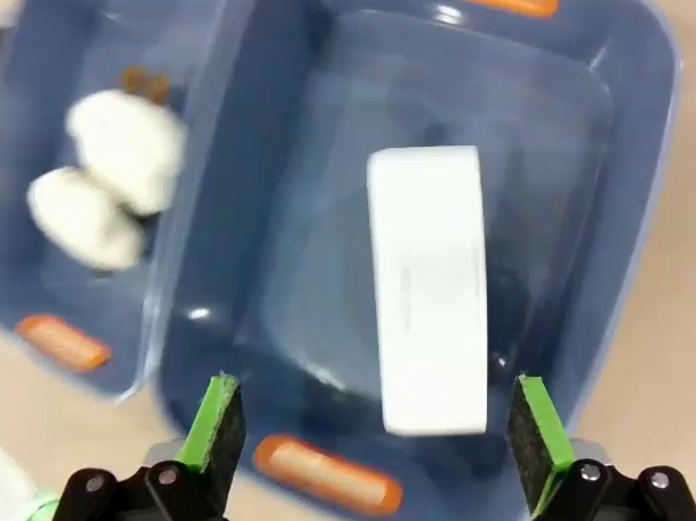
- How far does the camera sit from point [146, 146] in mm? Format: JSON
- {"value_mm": 266}
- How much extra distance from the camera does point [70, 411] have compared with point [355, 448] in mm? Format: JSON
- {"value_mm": 97}
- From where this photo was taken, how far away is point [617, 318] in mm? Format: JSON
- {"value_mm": 170}
